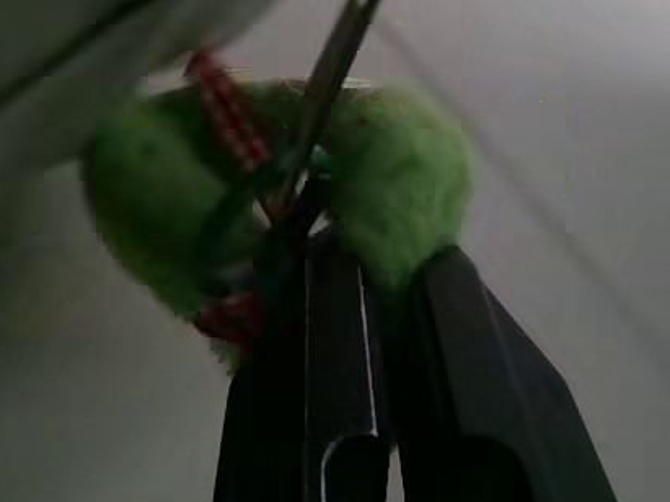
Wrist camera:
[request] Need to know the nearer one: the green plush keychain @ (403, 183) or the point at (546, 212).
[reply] It looks like the green plush keychain @ (403, 183) is nearer.
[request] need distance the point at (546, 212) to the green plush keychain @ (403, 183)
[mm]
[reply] Estimated: 131mm.
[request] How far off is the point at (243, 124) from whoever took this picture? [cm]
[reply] Around 9.2cm.
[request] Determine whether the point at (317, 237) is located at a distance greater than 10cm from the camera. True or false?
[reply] False
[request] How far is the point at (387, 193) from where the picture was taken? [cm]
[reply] It's about 7.8cm away.
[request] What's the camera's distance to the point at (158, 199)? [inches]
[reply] I'd say 3.5in.
